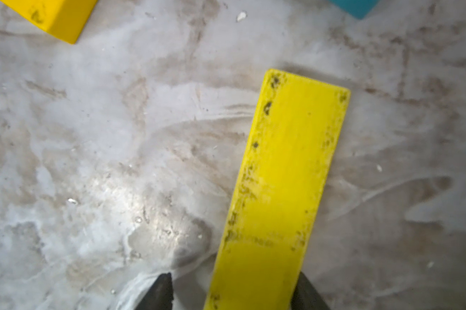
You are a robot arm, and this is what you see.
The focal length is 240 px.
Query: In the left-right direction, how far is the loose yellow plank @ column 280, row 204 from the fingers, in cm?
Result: right 1.6
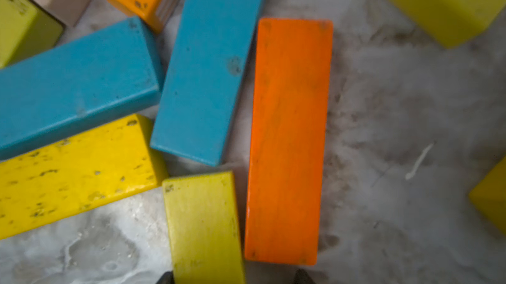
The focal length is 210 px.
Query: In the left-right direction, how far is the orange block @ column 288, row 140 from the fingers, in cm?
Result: right 2.0
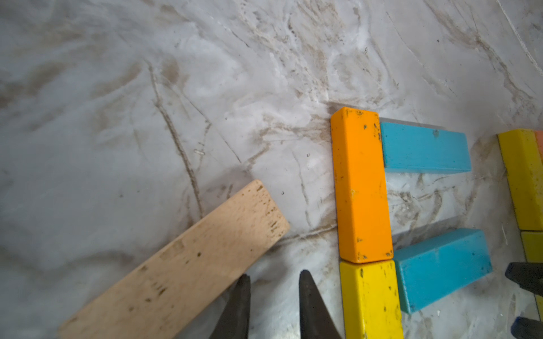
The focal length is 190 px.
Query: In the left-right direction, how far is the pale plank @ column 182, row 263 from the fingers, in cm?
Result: left 3.6
